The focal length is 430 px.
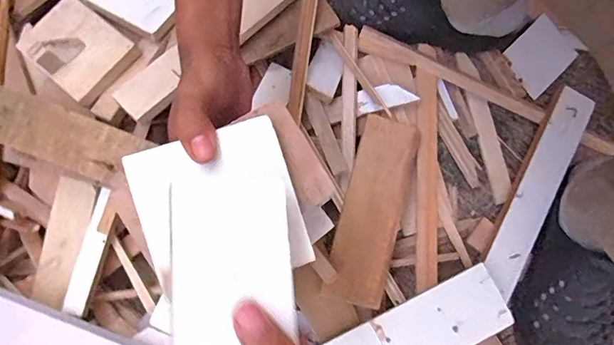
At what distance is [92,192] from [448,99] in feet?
1.581

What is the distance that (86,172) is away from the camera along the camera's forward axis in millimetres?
478

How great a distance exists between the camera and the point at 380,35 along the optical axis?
0.579 meters

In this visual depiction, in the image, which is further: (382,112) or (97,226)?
(382,112)

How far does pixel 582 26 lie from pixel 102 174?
0.543 metres

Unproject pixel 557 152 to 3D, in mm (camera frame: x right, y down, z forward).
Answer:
(324, -25, 561)

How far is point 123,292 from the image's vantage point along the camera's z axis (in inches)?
20.81

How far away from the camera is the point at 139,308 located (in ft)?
1.805

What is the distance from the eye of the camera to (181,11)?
34.4cm

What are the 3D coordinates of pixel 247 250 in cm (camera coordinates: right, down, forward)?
(-3.6, 4.7, 26.4)

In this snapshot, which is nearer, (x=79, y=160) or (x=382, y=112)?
(x=79, y=160)

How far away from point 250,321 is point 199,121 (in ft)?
0.450

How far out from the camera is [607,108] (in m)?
0.619

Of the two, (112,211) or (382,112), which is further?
(382,112)

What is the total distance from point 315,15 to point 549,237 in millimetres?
401

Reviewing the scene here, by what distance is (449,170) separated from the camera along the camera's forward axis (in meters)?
0.599

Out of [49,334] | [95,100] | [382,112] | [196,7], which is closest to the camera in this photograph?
[196,7]

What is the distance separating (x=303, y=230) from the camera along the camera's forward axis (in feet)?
1.024

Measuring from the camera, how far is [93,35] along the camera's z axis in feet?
1.686

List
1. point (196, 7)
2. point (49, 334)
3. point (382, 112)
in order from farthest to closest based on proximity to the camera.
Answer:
1. point (382, 112)
2. point (49, 334)
3. point (196, 7)

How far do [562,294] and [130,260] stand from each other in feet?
1.701

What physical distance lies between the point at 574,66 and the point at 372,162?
344 mm

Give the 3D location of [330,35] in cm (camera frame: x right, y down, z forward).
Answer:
(3.2, -18.2, 57.5)
